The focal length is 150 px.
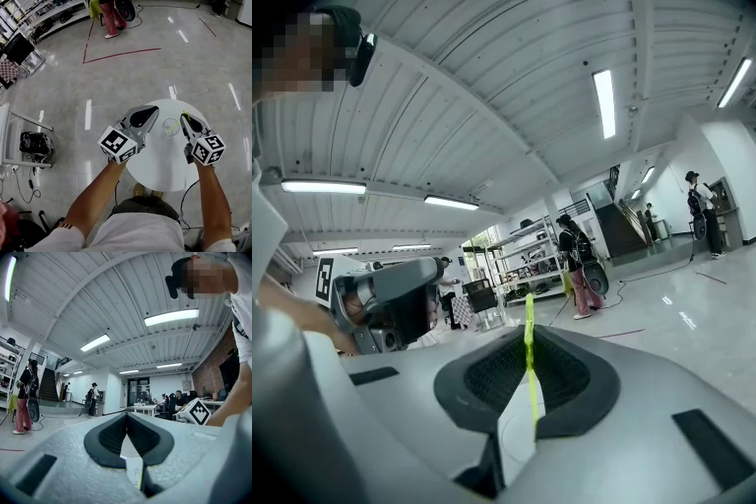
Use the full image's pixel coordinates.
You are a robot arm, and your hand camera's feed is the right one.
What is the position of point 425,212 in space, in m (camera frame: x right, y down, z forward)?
(-1.928, -0.958, 3.467)

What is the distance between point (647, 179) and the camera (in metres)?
3.20

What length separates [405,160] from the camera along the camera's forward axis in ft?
6.27

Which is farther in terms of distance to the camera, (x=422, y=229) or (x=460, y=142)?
(x=422, y=229)

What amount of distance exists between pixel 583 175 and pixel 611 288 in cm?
277.2

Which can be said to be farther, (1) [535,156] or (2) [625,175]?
(2) [625,175]

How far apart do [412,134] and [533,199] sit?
3.21 m

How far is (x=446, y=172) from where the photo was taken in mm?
2481

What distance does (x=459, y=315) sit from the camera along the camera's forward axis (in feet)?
9.81

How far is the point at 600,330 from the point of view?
144.5cm

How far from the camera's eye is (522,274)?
450.9cm

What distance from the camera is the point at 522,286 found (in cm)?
437.7

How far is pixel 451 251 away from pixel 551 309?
4556 mm

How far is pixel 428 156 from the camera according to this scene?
2016 millimetres

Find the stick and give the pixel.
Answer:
(529, 355)

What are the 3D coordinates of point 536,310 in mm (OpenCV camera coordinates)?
(683, 1267, 3013)

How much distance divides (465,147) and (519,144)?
81.7cm

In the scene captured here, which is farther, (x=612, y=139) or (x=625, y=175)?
(x=625, y=175)
